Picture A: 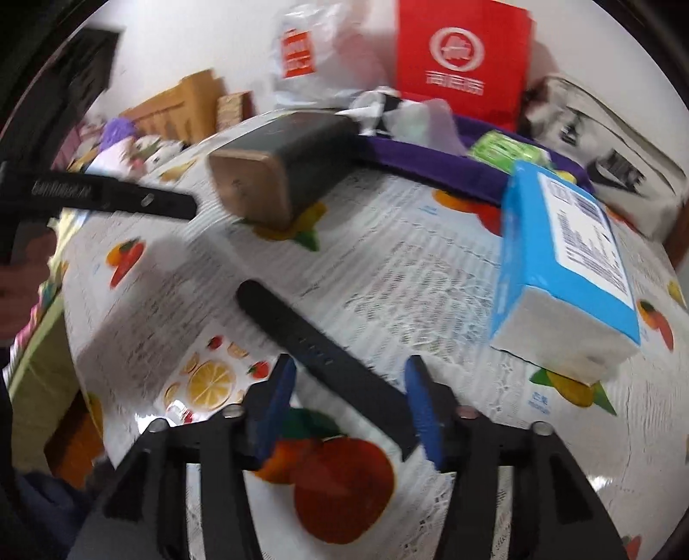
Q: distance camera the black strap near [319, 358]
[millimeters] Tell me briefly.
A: 134 millimetres from the camera.
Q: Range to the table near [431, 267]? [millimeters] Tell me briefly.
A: Estimated at 173 millimetres.
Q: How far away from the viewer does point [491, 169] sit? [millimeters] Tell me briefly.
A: Approximately 198 millimetres.
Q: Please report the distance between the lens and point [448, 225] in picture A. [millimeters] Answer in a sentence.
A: I'd estimate 202 millimetres.
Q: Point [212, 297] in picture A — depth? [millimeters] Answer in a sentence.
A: It's about 158 millimetres away.
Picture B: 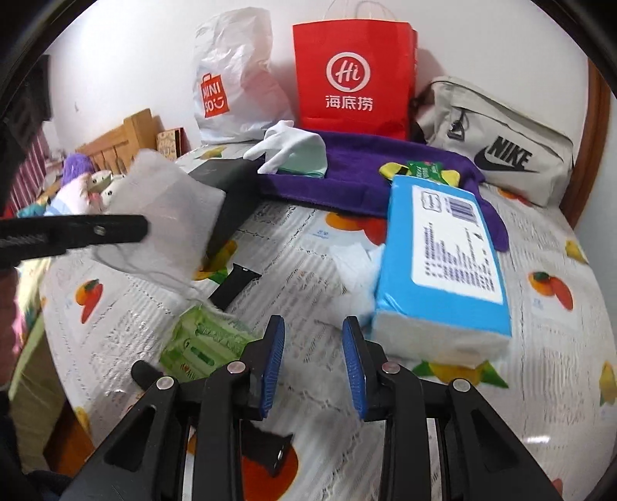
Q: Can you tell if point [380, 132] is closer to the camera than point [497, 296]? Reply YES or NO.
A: NO
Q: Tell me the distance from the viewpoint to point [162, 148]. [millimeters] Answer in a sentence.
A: That's 743 millimetres.
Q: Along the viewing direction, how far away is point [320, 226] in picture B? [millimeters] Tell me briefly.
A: Depth: 252 millimetres.
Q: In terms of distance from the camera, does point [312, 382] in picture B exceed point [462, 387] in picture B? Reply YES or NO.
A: YES
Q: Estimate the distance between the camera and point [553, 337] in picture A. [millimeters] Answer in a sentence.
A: The depth is 104 millimetres.
